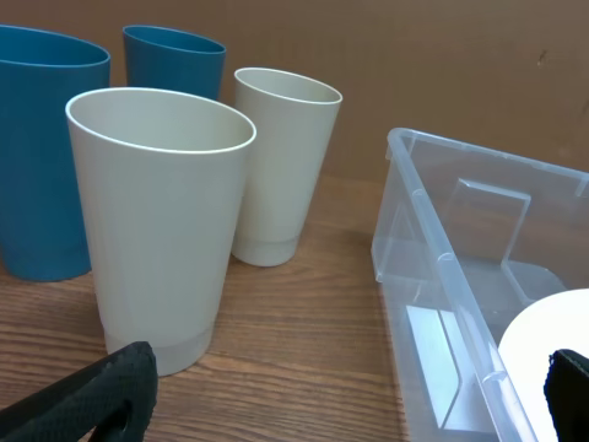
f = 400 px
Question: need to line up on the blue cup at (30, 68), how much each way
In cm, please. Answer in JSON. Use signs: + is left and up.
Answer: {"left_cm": 18.2, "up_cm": 5.3}

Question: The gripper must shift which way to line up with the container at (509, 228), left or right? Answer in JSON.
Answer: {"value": "right"}

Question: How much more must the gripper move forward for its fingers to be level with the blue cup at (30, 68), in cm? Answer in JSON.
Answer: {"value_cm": 16.5}

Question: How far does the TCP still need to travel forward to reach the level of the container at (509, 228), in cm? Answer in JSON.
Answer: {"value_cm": 33.7}

